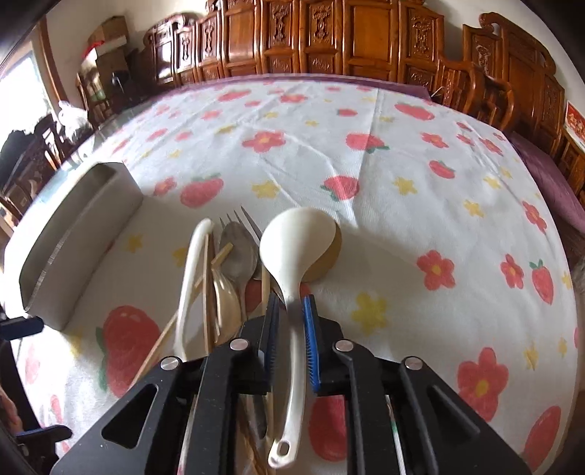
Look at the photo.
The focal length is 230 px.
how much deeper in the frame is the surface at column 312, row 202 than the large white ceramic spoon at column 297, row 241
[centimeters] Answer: 5.7 cm.
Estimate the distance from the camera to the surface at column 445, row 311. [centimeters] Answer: 12.5 cm.
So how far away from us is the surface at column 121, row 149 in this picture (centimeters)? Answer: 35.2 cm.
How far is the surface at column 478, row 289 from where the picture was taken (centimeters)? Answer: 12.9 cm.
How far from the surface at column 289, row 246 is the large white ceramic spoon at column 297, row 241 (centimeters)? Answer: 0.6 cm.
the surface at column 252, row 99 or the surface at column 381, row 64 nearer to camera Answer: The surface at column 252, row 99.
